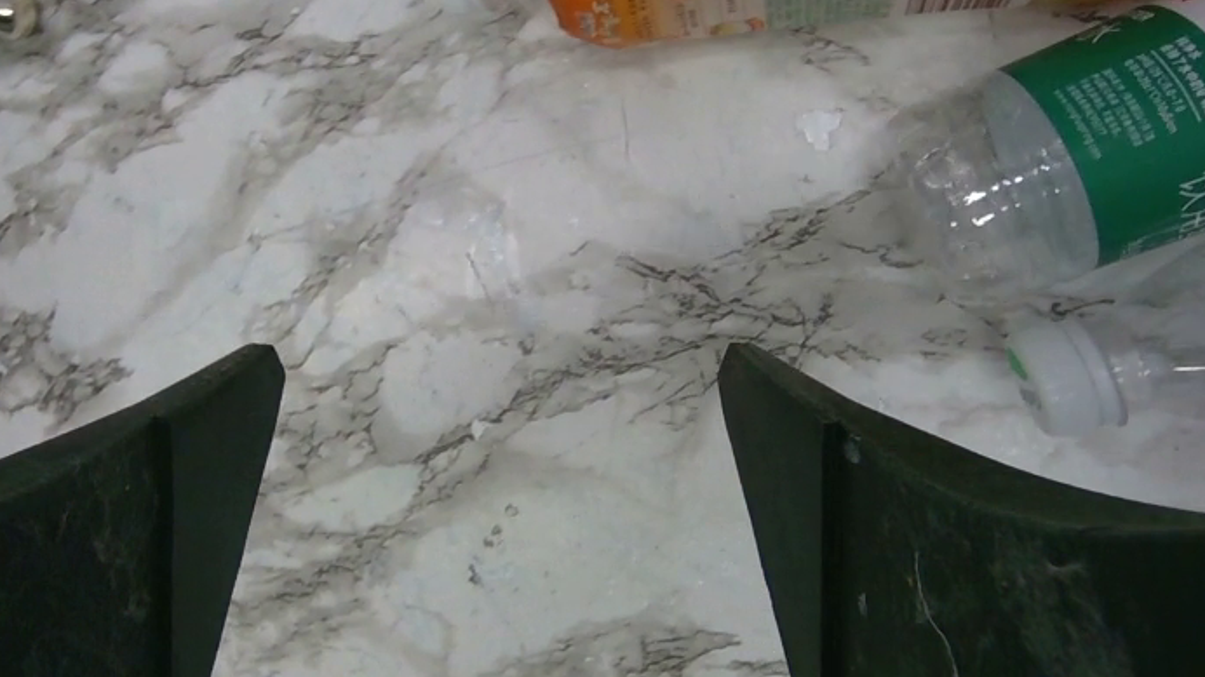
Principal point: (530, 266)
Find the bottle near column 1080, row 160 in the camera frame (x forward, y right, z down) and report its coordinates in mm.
[186, 137, -26]
